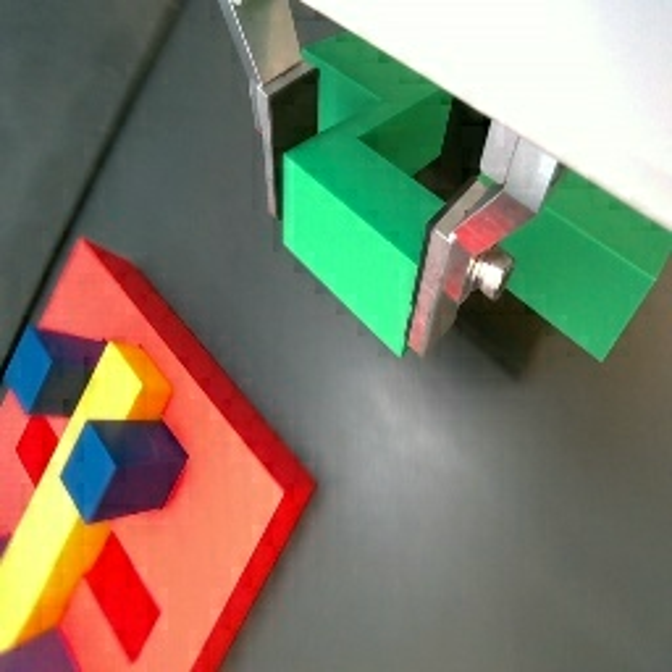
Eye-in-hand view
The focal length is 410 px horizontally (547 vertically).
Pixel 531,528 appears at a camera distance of 23.8 cm.
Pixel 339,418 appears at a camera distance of 28.7 cm.
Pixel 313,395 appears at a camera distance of 29.6 cm.
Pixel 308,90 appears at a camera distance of 15.3 cm.
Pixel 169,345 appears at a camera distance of 28.6 cm.
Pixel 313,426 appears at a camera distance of 29.3 cm.
